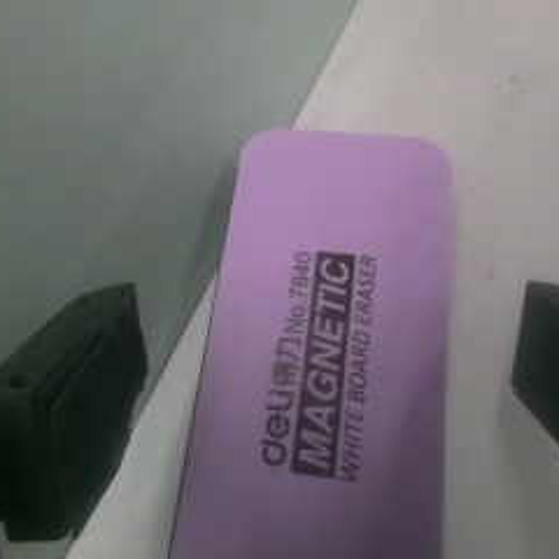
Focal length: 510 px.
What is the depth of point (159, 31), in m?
0.106
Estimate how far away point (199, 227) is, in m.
0.133
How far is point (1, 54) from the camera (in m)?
0.081
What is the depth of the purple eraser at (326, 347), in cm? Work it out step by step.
True span ≈ 5.0 cm
Edges: (208, 343), (443, 351)
Span in pixels = √((443 − 208)² + (351 − 343)²) = 235 px
Depth = focal length × true span ÷ span in pixels = 510 × 5.0 ÷ 235 = 10.9 cm
